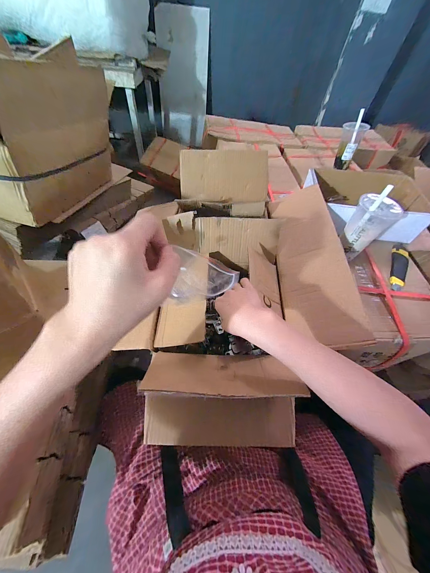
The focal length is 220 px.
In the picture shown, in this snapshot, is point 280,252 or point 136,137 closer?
point 280,252

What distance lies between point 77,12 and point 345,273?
2.348 m

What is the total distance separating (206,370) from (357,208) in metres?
0.506

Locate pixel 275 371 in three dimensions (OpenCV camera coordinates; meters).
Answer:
(0.107, 0.148, 0.377)

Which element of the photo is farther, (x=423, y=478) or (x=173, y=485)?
(x=173, y=485)

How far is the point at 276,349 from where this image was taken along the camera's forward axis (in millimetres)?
310

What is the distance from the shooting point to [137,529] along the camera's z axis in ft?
1.177

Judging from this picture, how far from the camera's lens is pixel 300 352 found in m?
0.300

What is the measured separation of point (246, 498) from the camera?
0.309 m

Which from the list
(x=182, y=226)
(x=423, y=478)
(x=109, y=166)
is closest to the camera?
(x=423, y=478)

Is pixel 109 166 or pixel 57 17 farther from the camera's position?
pixel 57 17

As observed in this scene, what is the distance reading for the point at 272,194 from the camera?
0.778 meters

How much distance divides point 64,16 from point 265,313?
237.5 centimetres

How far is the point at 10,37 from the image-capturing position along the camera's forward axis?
1.425 meters

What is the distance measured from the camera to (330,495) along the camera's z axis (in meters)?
0.385

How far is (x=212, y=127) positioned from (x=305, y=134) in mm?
559

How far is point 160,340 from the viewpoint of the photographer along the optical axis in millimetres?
447

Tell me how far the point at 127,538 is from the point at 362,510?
1.333ft

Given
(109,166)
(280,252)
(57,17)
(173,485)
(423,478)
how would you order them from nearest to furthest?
1. (423,478)
2. (173,485)
3. (280,252)
4. (109,166)
5. (57,17)

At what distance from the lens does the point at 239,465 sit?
368 mm

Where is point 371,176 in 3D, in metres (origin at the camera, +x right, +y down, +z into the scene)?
(0.557, -0.392, 0.767)

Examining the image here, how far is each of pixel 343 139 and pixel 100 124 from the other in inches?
37.20

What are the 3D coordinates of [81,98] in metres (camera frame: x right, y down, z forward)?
(-0.394, -0.553, 0.633)
